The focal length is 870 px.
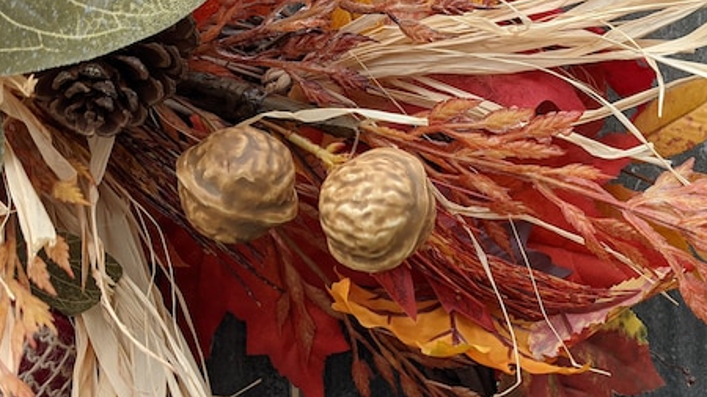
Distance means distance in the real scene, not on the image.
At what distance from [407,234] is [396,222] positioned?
12mm

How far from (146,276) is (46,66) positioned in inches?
6.4

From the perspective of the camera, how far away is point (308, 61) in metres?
0.48

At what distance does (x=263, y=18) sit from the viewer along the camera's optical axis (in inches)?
20.8

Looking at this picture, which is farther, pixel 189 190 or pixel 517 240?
pixel 517 240

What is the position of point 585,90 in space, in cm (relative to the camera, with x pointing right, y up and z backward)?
(14, 6, -50)

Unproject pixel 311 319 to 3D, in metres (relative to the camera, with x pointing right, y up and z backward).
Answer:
(-0.03, -0.08, -0.59)

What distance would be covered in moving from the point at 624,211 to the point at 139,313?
0.27 metres

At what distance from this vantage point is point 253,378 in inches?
30.1

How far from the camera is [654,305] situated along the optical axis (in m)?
0.74

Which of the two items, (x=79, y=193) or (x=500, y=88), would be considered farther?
(x=500, y=88)

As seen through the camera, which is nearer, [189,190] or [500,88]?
[189,190]

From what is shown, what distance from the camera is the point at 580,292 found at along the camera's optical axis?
50 cm

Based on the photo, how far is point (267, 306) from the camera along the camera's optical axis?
0.60 m

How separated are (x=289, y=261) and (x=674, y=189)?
0.24 metres

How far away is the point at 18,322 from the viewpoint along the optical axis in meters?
0.37

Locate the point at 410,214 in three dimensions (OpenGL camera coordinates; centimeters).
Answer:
(3, -1, -39)

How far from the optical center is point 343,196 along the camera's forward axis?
40cm

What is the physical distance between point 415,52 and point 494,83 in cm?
6

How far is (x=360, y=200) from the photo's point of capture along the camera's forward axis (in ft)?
1.29

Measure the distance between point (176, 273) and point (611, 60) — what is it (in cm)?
34
